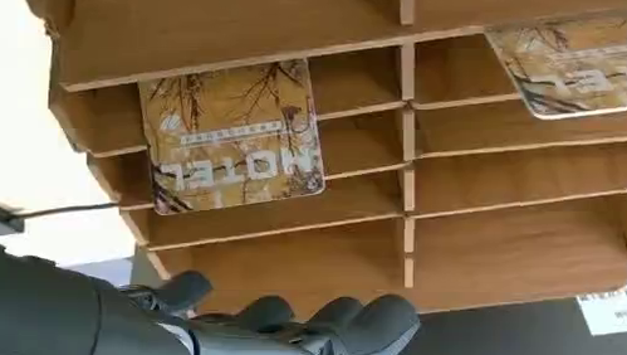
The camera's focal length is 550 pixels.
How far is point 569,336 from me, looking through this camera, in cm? 29.5
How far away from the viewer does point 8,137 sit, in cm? 33.9
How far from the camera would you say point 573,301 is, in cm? 30.5
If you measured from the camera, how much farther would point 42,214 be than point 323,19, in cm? 32.5
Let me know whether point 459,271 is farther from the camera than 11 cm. yes
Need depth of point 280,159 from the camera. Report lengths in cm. 16.7
